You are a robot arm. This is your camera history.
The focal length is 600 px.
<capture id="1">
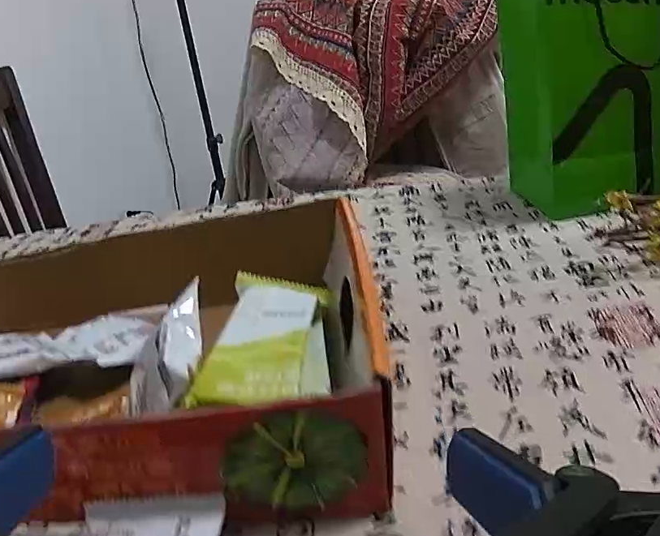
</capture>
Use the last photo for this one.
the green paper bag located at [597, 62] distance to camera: 45.5 centimeters
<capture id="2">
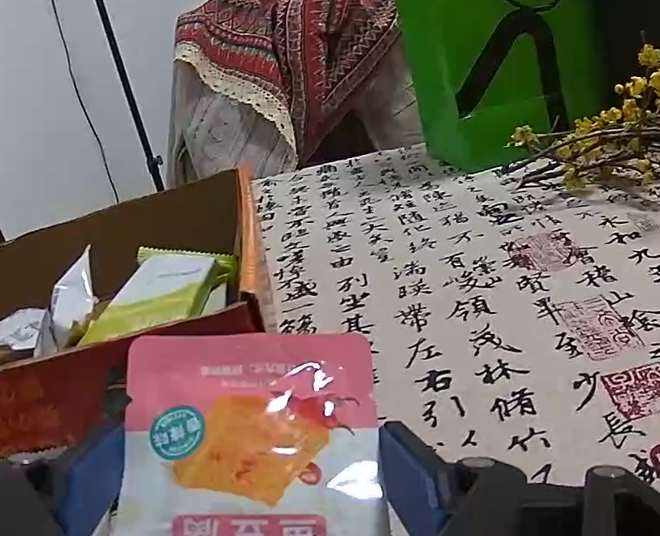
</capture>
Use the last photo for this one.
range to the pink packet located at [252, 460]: 13.0 centimeters
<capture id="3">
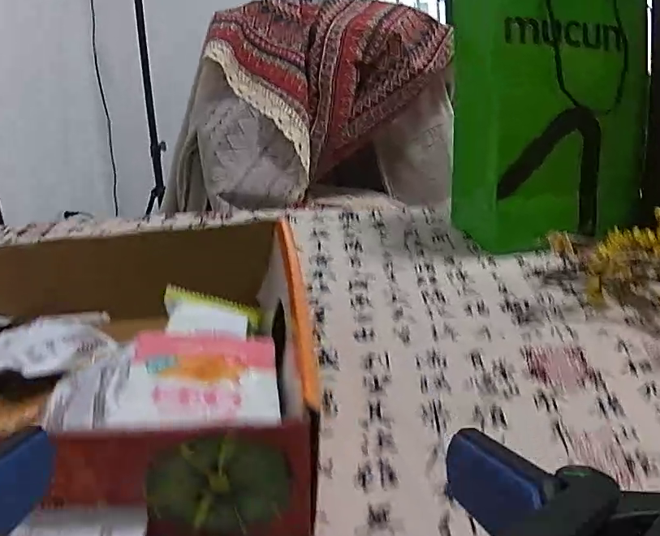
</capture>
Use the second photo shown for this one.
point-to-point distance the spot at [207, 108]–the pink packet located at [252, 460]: 106.4 centimeters
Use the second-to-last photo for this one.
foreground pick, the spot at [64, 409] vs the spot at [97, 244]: the spot at [64, 409]
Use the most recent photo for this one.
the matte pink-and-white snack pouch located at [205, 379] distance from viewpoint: 26.0 centimeters
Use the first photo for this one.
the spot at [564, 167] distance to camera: 49.0 centimeters
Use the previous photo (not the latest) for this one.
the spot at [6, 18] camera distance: 143.6 centimeters
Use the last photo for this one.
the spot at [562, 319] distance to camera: 41.6 centimeters
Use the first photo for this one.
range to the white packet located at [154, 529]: 21.7 centimeters
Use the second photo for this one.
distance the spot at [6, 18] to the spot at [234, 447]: 175.0 centimeters
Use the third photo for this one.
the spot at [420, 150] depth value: 118.3 centimeters
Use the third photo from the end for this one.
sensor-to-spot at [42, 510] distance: 23.5 centimeters
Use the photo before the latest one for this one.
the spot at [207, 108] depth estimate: 111.1 centimeters
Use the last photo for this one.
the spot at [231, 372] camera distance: 26.8 centimeters
